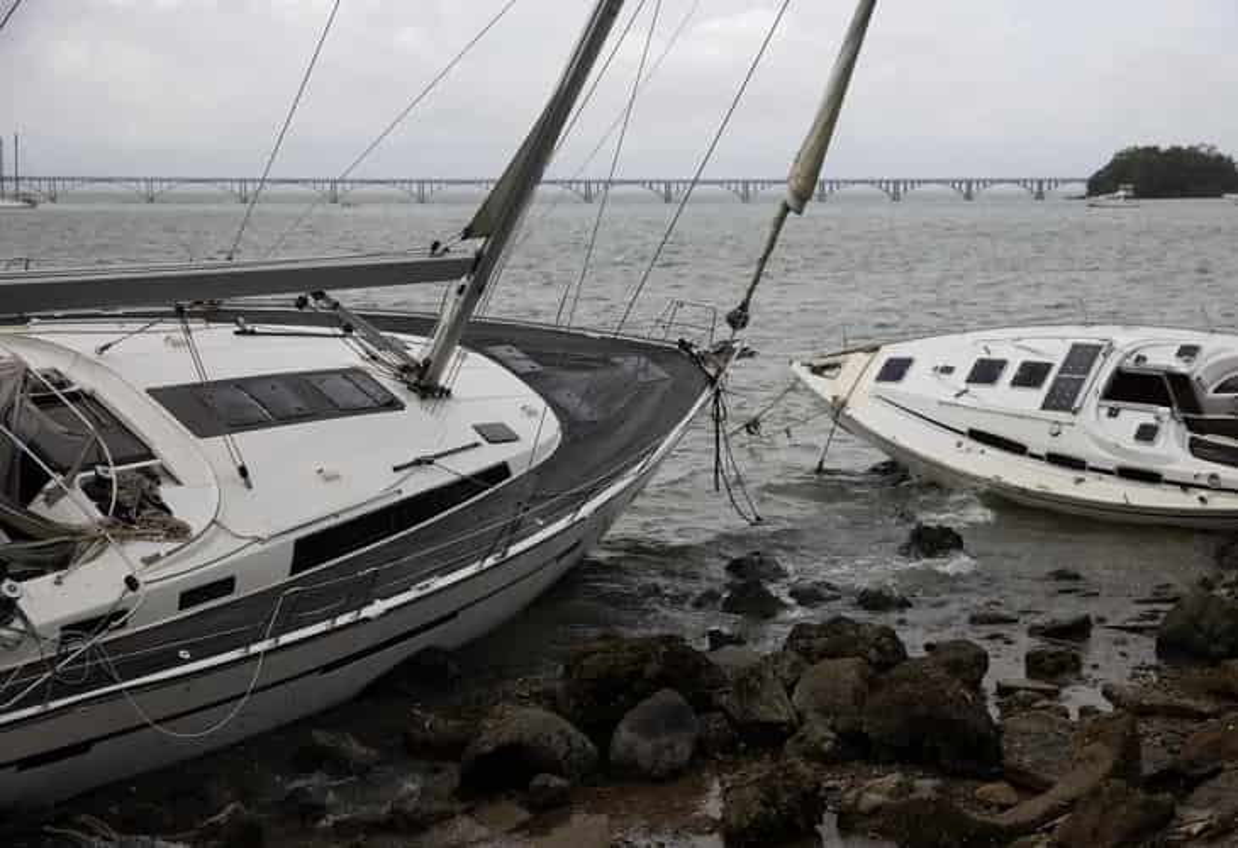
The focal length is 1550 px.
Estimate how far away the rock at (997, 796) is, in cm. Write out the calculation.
Edges: (973, 795), (1020, 795)
Real size: about 35.7 cm
Size in pixels = 1020 - 973 = 47 px
Depth = focal length * real size / size in pixels = 1550 * 35.7 / 47 = 1177.3 cm
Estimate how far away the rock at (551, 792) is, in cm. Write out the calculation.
Edges: (525, 792), (571, 792)
Real size: about 36.3 cm
Size in pixels = 571 - 525 = 46 px
Depth = focal length * real size / size in pixels = 1550 * 36.3 / 46 = 1223.2 cm
